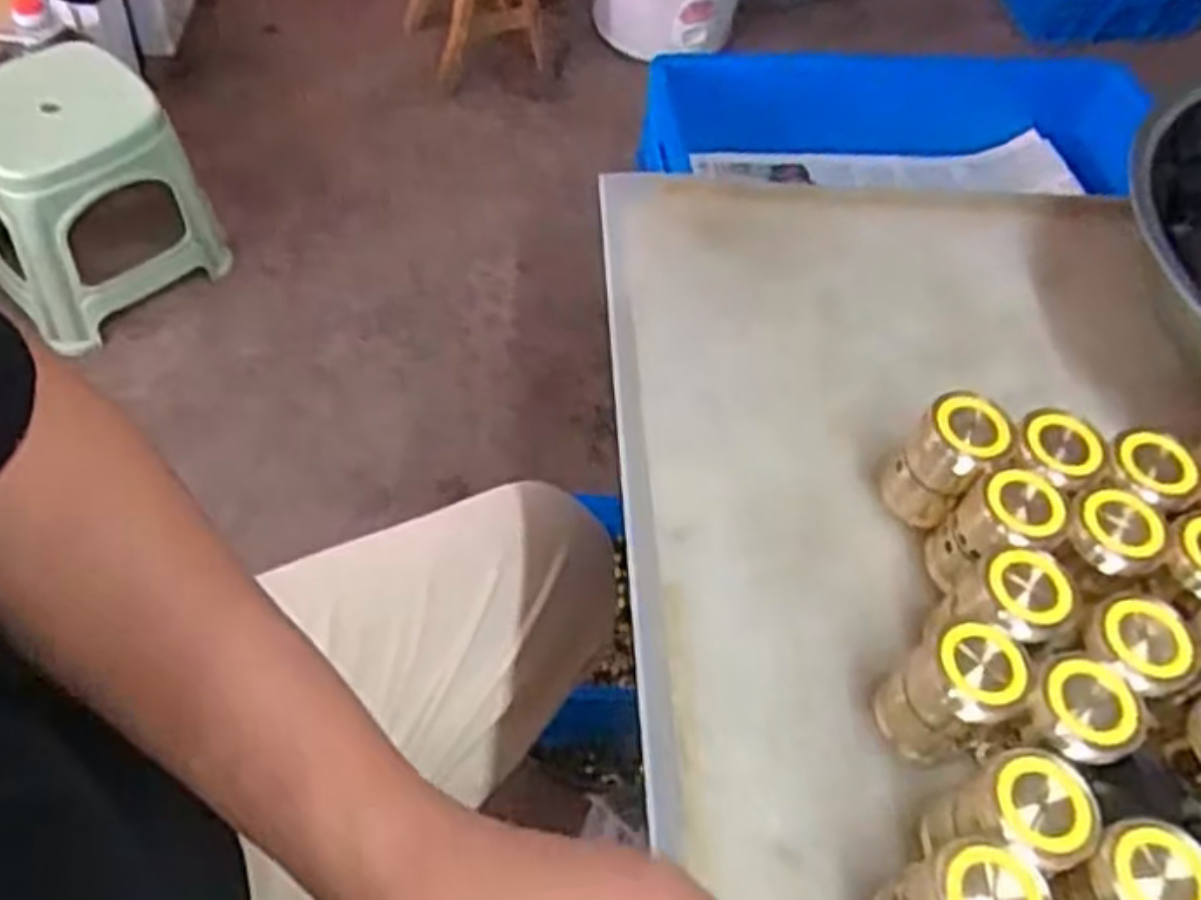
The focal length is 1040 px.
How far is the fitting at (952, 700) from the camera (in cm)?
41.0
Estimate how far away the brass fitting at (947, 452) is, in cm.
47.9
